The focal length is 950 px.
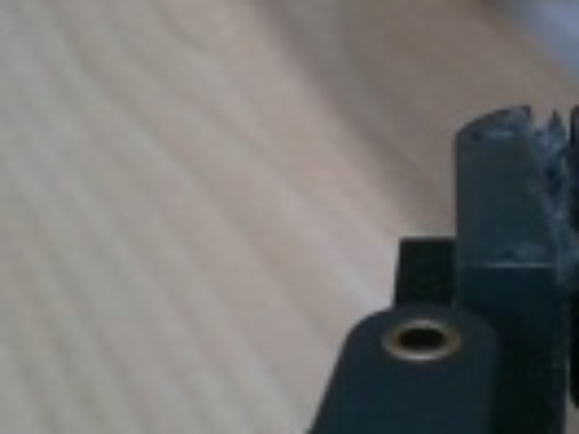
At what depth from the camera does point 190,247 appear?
0.176m

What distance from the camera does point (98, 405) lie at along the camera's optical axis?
0.542ft

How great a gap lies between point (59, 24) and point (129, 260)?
2.46 inches

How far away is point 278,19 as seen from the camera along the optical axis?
0.654ft

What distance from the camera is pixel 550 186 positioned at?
9.1cm

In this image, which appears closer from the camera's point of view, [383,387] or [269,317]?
[383,387]

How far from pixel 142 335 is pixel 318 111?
5.2cm

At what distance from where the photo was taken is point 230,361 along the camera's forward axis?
16.3cm

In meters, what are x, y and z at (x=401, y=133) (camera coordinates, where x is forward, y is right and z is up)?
(0.178, 0.021, 0.016)

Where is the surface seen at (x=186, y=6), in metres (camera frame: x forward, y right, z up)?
(0.206, -0.021, 0.045)

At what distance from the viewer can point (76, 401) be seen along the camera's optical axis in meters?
0.166

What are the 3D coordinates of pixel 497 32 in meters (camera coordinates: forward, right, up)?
(0.185, 0.042, 0.037)

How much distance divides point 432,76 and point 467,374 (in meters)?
0.122

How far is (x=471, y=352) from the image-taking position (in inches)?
2.81

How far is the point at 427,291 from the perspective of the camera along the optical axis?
87mm

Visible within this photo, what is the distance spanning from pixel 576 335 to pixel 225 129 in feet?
0.373

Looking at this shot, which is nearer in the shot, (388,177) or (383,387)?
(383,387)

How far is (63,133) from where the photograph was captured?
0.196m

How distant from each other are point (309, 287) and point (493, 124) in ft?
0.223
